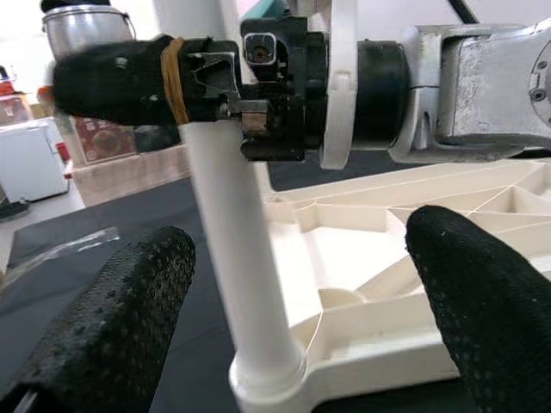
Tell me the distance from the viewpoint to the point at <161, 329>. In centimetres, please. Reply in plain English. 7.5 cm or so.
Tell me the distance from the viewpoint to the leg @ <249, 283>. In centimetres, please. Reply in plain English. 20.2 cm or so.
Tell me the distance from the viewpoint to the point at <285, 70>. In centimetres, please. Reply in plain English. 13.0 cm or so.
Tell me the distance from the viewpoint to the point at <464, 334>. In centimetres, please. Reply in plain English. 7.3 cm or so.
